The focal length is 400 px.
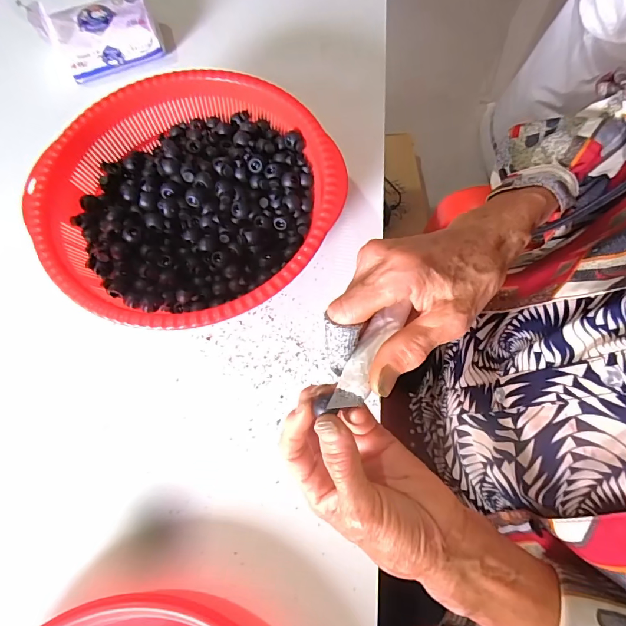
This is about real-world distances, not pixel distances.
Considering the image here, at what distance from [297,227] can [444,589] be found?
0.891 feet

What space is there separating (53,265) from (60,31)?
0.339 m

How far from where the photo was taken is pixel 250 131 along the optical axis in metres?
0.354

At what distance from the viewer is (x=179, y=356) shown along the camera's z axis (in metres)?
0.361

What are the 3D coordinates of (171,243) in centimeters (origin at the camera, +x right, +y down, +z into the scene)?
(-12.2, -6.0, 34.5)

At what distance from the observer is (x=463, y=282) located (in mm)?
227

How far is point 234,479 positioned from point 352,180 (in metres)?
0.308

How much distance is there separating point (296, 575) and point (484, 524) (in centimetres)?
14.5

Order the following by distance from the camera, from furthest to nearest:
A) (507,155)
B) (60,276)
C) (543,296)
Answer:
(507,155) → (60,276) → (543,296)

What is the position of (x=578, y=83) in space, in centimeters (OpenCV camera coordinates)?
(42.6, -36.7, 64.1)

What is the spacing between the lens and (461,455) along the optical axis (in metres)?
0.352

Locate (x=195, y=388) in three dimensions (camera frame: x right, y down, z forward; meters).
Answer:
(-0.103, 0.066, 0.351)

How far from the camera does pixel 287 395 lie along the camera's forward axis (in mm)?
347

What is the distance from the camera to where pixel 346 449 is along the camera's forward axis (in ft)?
0.744

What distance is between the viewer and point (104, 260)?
0.324 m

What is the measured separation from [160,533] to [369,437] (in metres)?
0.186

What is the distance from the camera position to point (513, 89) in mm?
814

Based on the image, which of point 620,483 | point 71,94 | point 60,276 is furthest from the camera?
point 71,94

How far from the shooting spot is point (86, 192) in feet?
1.153

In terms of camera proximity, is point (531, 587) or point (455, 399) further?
point (455, 399)

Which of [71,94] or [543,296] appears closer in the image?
[543,296]

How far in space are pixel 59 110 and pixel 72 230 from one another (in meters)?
0.233

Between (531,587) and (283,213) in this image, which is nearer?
(531,587)
